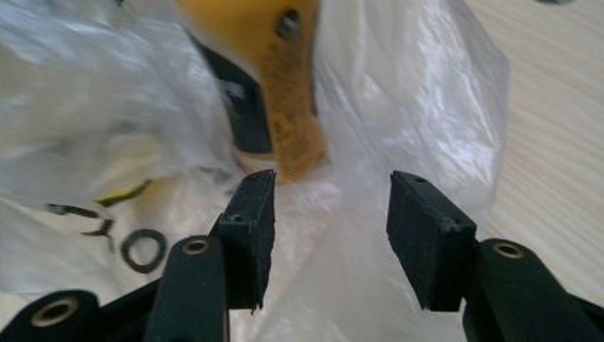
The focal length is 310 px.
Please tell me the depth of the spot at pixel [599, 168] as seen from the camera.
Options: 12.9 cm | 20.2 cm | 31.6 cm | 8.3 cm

20.2 cm

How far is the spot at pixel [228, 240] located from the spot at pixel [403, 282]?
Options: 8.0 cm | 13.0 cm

13.0 cm

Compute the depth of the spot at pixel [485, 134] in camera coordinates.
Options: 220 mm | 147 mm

220 mm

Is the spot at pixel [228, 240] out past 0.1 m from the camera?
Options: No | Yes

No

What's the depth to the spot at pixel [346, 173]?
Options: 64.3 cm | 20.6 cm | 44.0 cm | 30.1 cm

20.6 cm

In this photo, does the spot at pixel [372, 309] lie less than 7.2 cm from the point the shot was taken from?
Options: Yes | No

No

